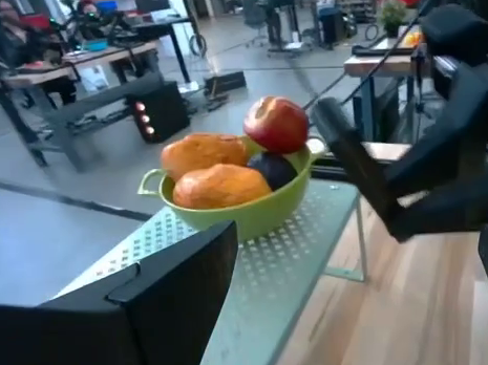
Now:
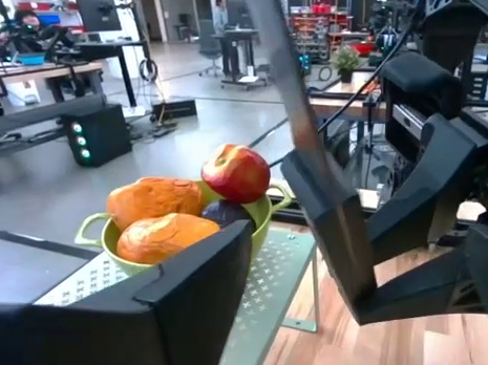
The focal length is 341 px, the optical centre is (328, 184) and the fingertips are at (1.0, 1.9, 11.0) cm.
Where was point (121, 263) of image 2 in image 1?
[176, 210]
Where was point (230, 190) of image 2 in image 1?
[271, 141]
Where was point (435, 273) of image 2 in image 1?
[454, 195]
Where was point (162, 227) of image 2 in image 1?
[209, 176]
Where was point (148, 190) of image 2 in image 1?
[196, 145]
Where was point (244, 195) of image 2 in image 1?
[284, 146]
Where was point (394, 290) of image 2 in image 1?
[418, 209]
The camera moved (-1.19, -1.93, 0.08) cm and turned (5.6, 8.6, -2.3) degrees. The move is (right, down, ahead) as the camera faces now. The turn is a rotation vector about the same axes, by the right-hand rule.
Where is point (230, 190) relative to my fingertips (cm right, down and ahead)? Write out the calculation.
Same point in image 1: (271, 141)
Lens distortion: small
With the camera's turn undone = (271, 141) rotated by (-5.6, -8.6, 2.3) degrees = (218, 170)
Parallax in y = 170 - 190 = -20 px
Pixels from centre = 170 - 184 = -14 px
Depth = (focal length * move down - pixels from centre * move ahead) / parallax = (341 * (-1.93) - (-14) * 0.08) / (-20) = (-658.13 - (-1.12)) / (-20) = -657.01 / (-20) = 32.9 cm
Right of the camera = (x - centre x) * depth / focal length = (230 - 328) * 32.9 / 341 = -9.5 cm
Down from the camera = (y - centre y) * depth / focal length = (190 - 184) * 32.9 / 341 = 0.6 cm
From the fingertips = (right, down, depth) - fingertips = (-9.5, 0.6, 32.9) - (1.0, 1.9, 11.0) = (-10.5, -1.3, 21.9) cm
Between the fingers? no
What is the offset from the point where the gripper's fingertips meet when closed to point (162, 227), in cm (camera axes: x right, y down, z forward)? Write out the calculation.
Same point in image 1: (209, 176)
Lens distortion: small
With the camera's turn undone = (209, 176) rotated by (-5.6, -8.6, 2.3) degrees = (147, 204)
Parallax in y = 204 - 227 = -23 px
Pixels from centre = 204 - 184 = 20 px
Depth = (focal length * move down - pixels from centre * move ahead) / parallax = (341 * (-1.93) - 20 * 0.08) / (-23) = (-658.13 - 1.6) / (-23) = -659.73 / (-23) = 28.7 cm
Right of the camera = (x - centre x) * depth / focal length = (162 - 328) * 28.7 / 341 = -14.0 cm
Down from the camera = (y - centre y) * depth / focal length = (227 - 184) * 28.7 / 341 = 3.6 cm
From the fingertips = (right, down, depth) - fingertips = (-14.0, 3.6, 28.7) - (1.0, 1.9, 11.0) = (-15.0, 1.7, 17.7) cm
Between the fingers? no
